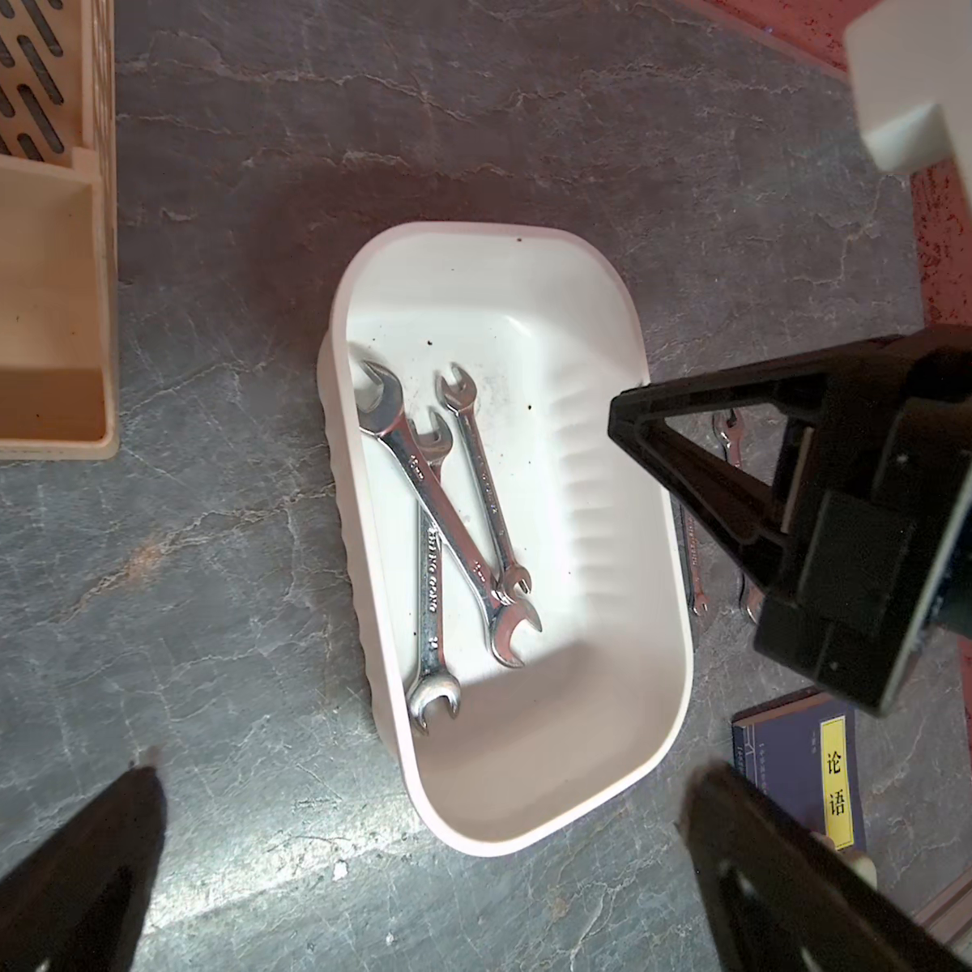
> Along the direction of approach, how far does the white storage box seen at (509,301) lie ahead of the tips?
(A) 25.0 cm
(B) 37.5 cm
(A)
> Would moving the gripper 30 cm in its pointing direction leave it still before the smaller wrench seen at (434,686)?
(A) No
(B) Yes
(A)
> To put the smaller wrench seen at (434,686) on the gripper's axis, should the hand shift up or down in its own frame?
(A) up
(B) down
(B)
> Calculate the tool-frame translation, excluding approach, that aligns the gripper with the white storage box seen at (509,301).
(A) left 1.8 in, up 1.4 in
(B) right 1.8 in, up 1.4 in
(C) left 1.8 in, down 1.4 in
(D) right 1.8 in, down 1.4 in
(B)
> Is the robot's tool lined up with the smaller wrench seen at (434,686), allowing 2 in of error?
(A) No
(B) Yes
(A)
